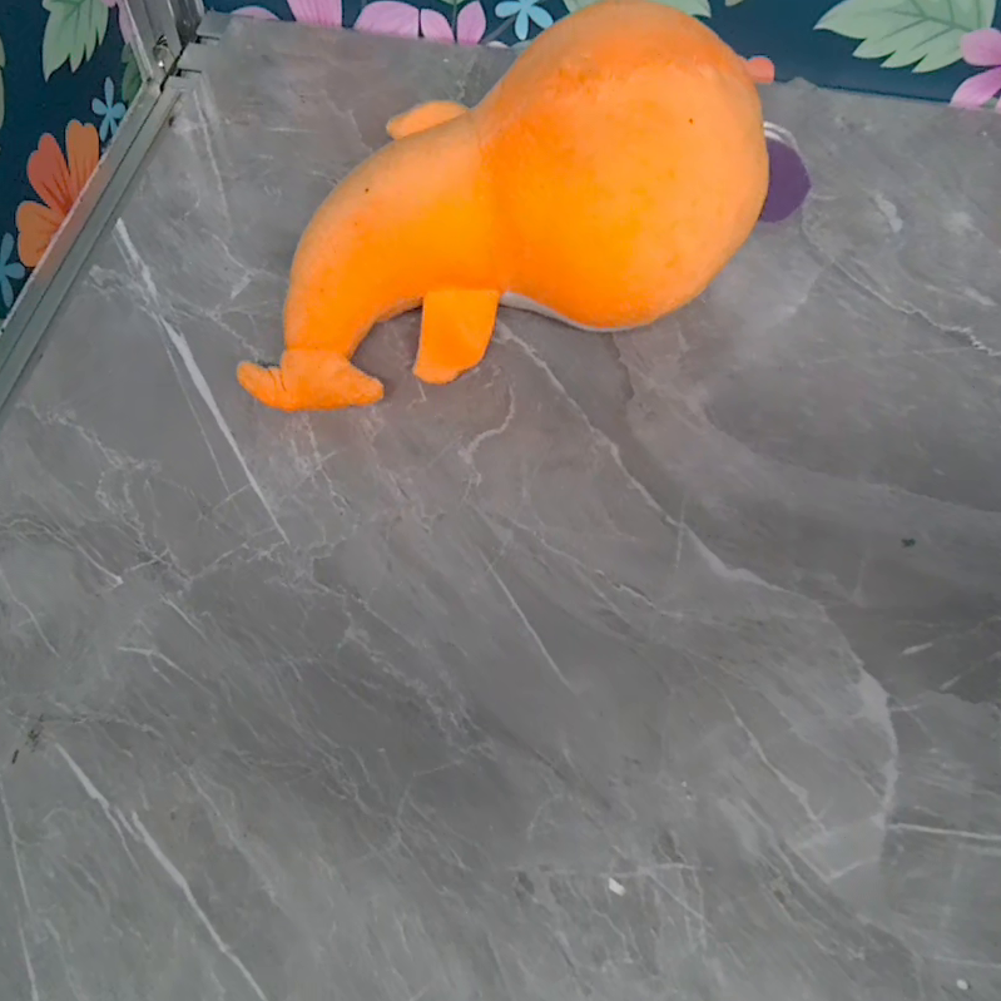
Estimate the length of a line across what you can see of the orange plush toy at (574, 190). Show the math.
Real span ~ 22.5 cm
Opposite edges: (244, 385), (753, 86)
Span in the image = sqrt((753 - 244)**2 + (385 - 86)**2) = 590 px
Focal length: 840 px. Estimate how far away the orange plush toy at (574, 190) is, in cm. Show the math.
Depth = focal length * real span / span in the image = 840 * 22.5 / 590 = 32.0 cm
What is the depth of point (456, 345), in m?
0.360
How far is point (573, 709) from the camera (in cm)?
30.7
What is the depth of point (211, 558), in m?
0.344
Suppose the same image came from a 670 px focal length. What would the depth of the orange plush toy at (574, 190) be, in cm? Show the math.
Depth = focal length * real span / span in the image = 670 * 22.5 / 590 = 25.6 cm
